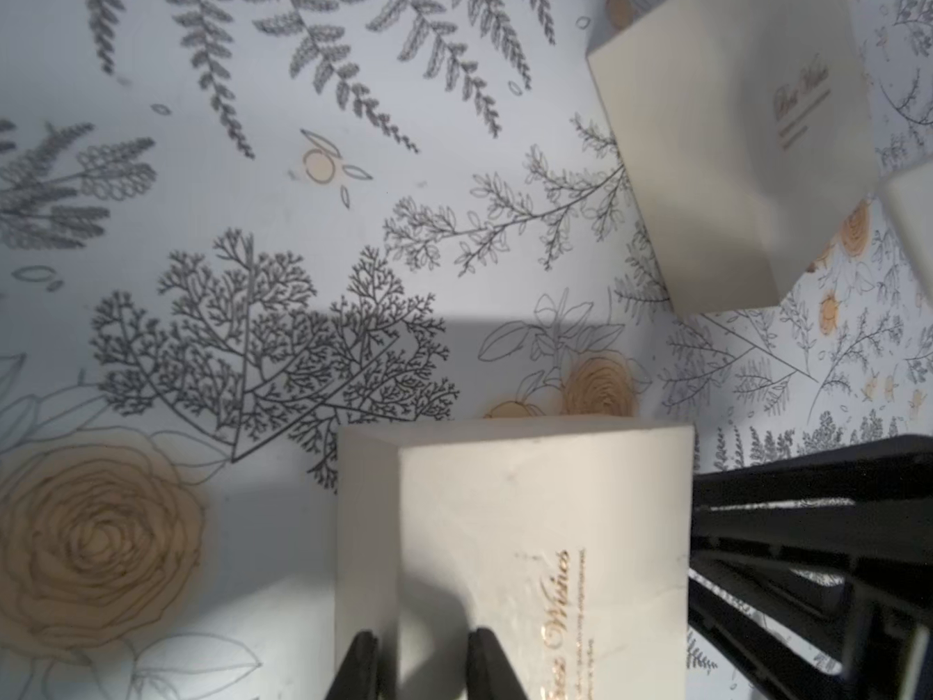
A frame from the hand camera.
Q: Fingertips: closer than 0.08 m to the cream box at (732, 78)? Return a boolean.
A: False
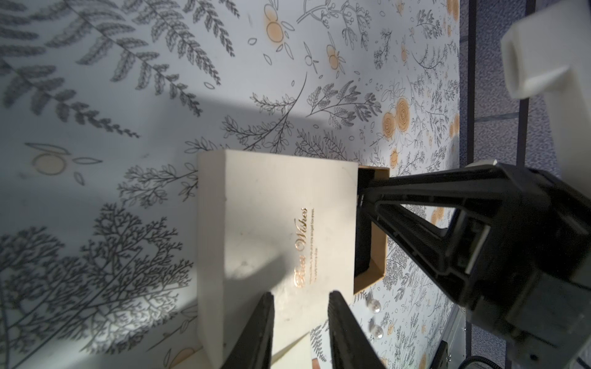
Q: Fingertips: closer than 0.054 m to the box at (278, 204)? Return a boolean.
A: True
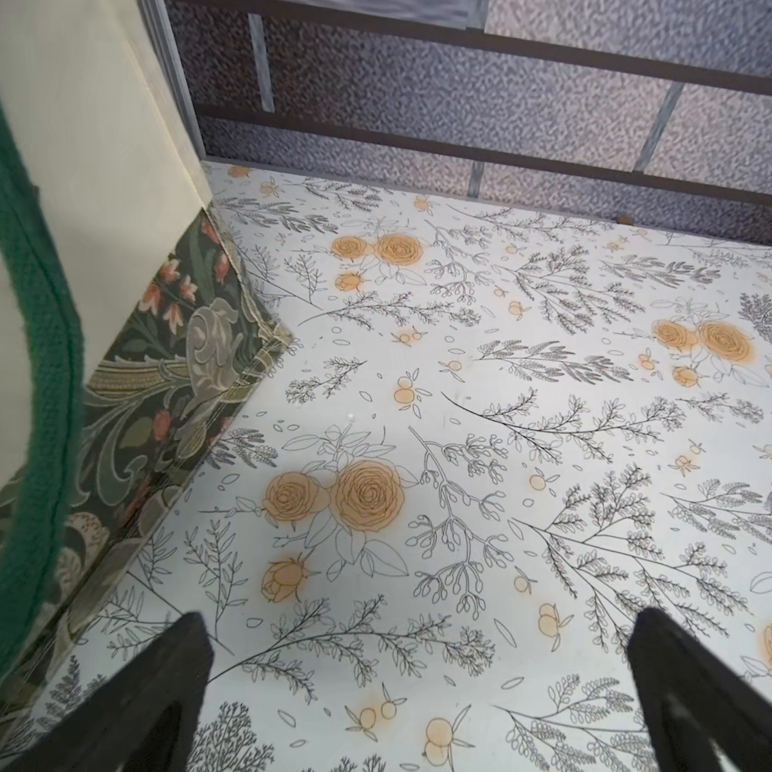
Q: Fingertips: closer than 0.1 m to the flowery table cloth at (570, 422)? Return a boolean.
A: False
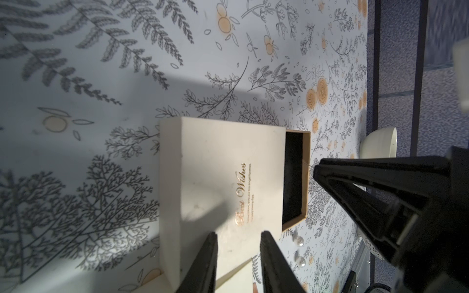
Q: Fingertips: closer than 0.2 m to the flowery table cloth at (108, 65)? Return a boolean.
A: True
